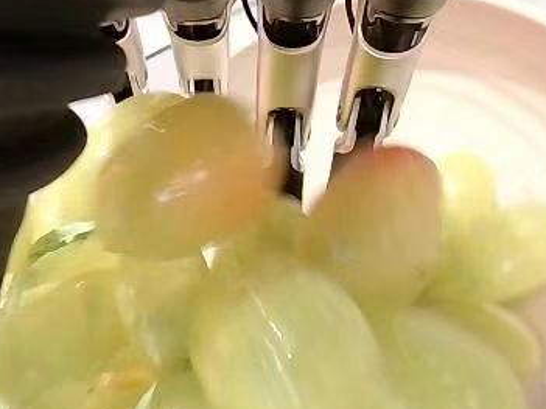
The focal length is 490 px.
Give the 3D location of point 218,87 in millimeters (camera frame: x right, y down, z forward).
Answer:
(-17, -35, 154)

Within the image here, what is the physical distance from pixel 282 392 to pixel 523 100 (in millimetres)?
163

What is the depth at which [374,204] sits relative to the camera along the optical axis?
0.101 meters

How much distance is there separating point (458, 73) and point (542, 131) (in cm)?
4.2

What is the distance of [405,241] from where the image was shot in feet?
0.331

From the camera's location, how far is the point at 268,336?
0.080 m

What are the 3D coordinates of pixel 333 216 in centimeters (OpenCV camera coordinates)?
(1.2, 0.3, 9.9)

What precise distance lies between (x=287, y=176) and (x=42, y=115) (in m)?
0.095

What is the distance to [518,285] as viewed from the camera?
0.135 m

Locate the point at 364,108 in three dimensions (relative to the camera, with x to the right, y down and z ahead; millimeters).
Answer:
(23, -24, 130)

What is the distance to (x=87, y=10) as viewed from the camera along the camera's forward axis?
0.055 m

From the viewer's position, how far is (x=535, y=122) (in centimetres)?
18.9

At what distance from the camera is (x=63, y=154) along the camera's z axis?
0.201ft

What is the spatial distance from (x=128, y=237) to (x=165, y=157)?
0.052 feet

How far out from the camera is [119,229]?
0.087 meters

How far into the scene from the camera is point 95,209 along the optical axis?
0.090m

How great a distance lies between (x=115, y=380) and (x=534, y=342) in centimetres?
10.1
